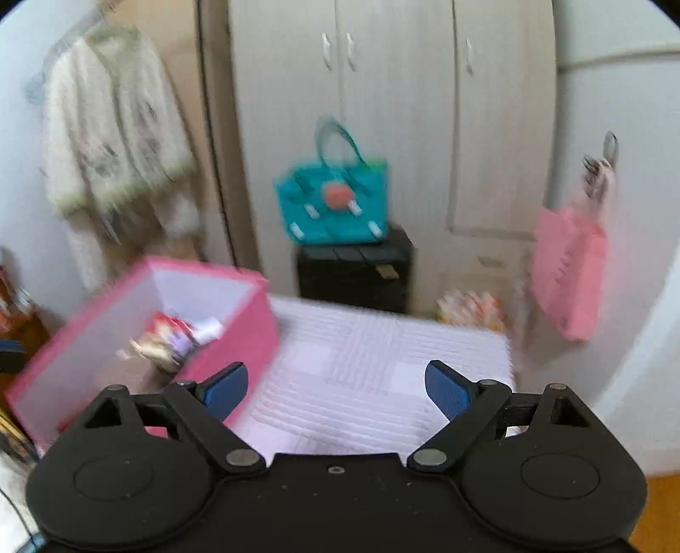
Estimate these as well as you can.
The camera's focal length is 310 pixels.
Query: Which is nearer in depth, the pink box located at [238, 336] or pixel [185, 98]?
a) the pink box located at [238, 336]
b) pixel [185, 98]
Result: a) the pink box located at [238, 336]
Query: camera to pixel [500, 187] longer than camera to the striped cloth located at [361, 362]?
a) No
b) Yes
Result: b) Yes
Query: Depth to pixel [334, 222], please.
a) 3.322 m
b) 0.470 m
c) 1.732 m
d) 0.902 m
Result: d) 0.902 m
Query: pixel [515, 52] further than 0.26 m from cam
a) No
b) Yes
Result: b) Yes
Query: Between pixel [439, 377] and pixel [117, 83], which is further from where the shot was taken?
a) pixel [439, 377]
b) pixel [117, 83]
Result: b) pixel [117, 83]
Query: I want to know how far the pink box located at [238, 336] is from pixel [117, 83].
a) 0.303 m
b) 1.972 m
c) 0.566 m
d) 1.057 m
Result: d) 1.057 m
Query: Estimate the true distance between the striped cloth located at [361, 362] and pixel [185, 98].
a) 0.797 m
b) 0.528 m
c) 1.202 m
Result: c) 1.202 m
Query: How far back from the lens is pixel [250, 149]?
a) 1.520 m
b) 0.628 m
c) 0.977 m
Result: c) 0.977 m
